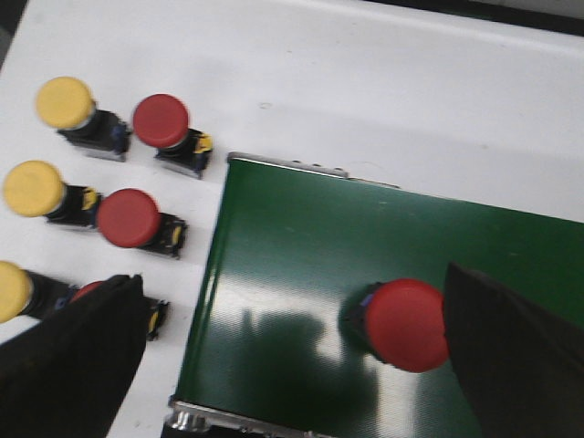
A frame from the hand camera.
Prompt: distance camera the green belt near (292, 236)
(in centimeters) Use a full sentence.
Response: The distance from the camera to the green belt near (292, 236) is 27.6 centimeters.

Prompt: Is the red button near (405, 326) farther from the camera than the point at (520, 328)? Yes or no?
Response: yes

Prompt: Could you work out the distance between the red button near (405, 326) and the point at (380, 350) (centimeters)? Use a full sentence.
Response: The direct distance between the red button near (405, 326) and the point at (380, 350) works out to 1.5 centimeters.

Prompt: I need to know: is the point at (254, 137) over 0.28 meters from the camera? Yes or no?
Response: yes

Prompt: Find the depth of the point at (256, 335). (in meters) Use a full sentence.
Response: The point at (256, 335) appears at a camera distance of 0.261 meters.

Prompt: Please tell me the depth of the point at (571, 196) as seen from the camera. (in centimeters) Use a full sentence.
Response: From the viewpoint of this photo, the point at (571, 196) is 34.7 centimeters away.

